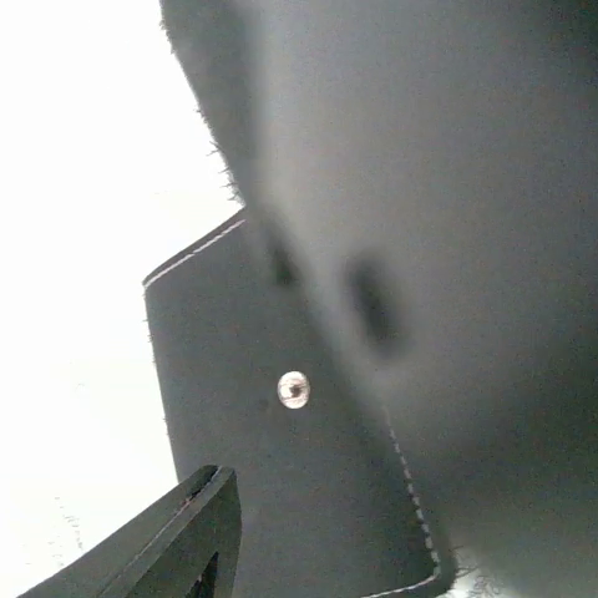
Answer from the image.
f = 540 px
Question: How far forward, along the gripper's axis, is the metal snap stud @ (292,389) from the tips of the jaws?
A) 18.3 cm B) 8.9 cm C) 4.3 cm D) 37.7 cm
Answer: C

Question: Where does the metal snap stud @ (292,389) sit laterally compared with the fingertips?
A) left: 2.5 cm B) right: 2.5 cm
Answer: A

